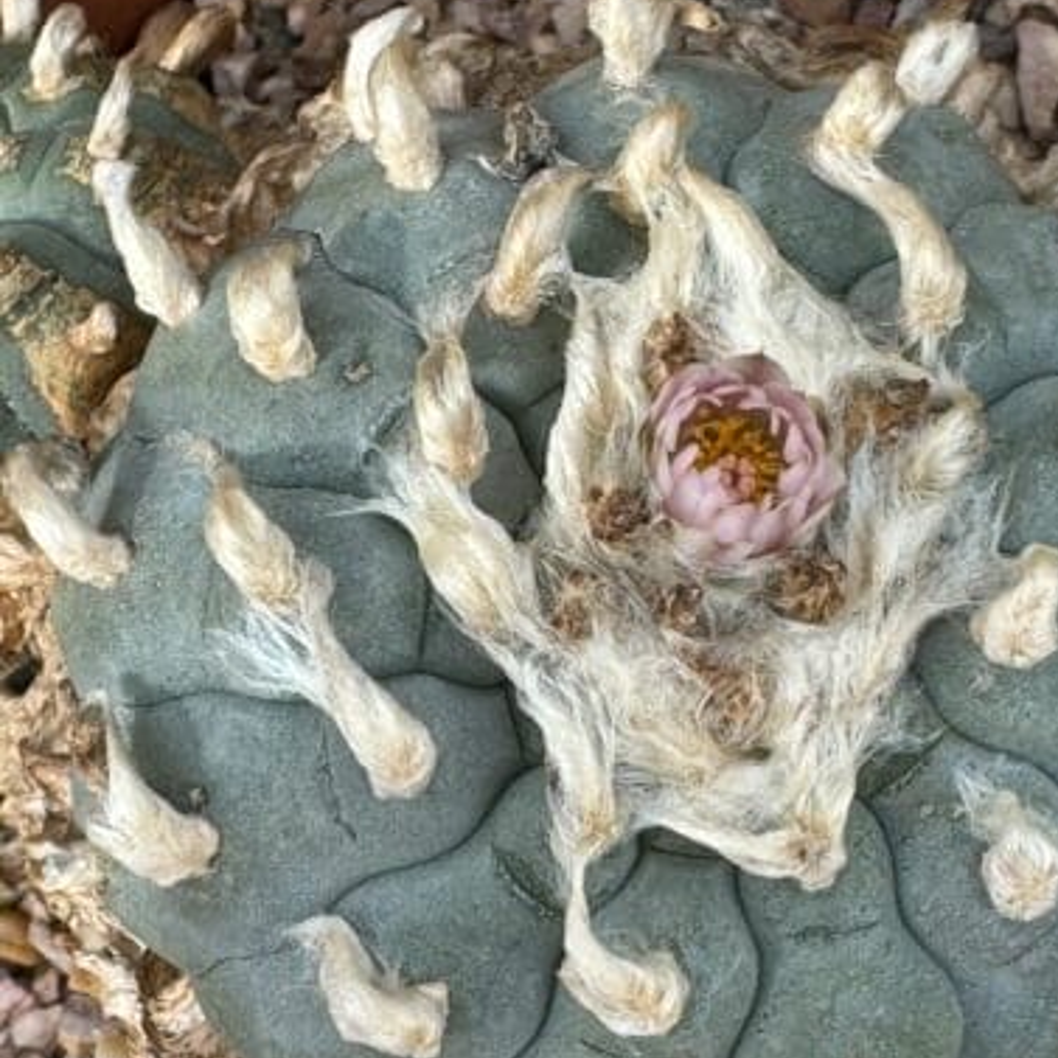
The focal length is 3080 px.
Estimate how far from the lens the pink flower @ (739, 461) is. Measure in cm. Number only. 22.3
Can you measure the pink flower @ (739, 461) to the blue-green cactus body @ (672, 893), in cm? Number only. 3.7
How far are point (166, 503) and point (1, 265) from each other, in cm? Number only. 6.2
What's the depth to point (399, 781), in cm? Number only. 23.3
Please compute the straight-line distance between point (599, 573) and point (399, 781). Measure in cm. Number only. 2.2
